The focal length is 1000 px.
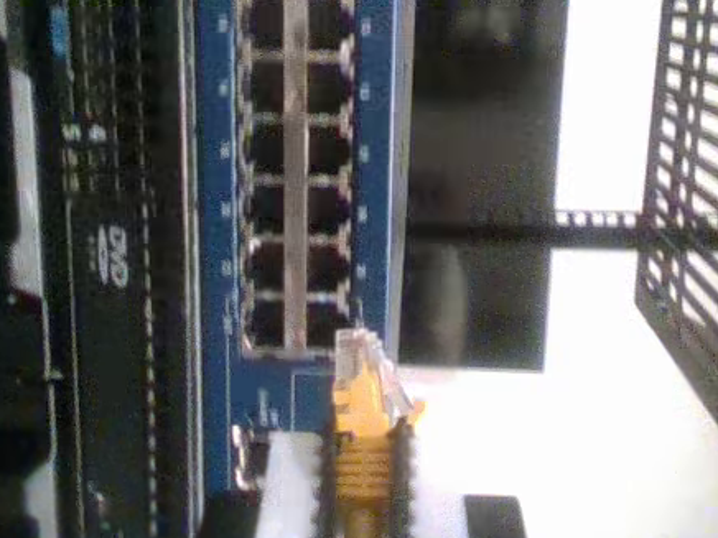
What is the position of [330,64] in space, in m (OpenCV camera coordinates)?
(-0.006, -0.045, 0.219)

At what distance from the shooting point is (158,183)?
21.8 centimetres

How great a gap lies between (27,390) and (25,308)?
0.020 metres

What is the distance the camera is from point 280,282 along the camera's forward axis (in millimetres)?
234

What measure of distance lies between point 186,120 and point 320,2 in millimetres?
39

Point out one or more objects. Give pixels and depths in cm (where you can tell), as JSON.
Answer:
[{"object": "yellow-orange cable", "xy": [358, 499]}, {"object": "blue switch", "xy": [209, 343], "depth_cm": 23.8}, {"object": "port block", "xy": [297, 160], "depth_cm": 22.5}]

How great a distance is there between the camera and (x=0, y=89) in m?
0.210

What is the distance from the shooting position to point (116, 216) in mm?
220

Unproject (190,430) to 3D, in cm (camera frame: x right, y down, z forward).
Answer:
(-3.9, 3.7, 23.5)

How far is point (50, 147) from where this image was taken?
8.48 inches

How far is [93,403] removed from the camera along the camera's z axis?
0.233m

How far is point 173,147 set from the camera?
21.6 cm

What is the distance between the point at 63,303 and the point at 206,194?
0.131 feet

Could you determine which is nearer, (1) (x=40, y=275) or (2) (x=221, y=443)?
(1) (x=40, y=275)

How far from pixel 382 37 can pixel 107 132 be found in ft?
0.205

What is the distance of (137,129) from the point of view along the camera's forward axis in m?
0.214
